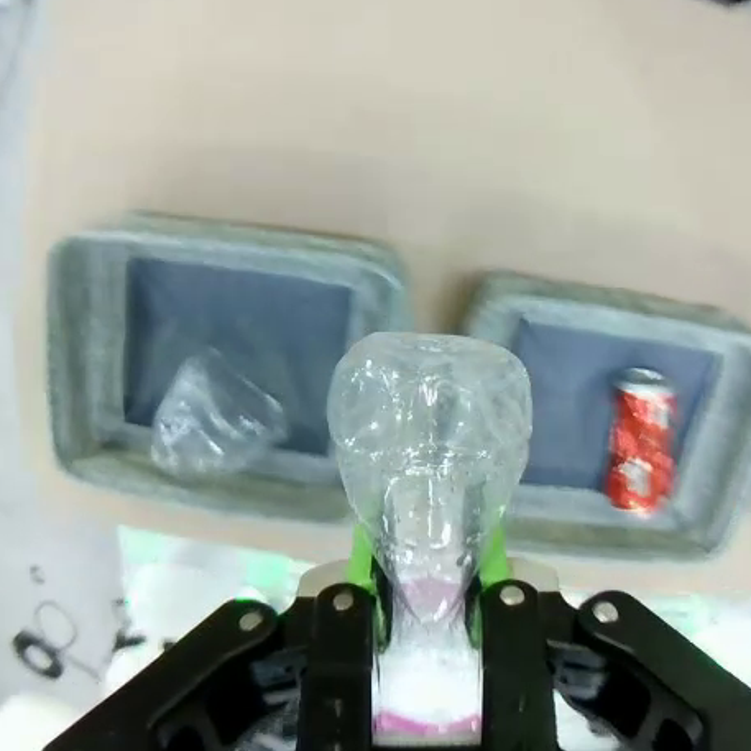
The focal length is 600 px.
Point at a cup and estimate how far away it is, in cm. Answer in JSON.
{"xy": [217, 418], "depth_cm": 48.3}
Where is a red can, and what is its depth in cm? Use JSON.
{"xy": [640, 442], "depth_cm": 48.6}
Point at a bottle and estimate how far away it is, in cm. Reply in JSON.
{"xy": [429, 439], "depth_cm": 11.5}
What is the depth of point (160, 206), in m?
0.477
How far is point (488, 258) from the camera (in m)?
0.484
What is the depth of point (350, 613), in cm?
10.5
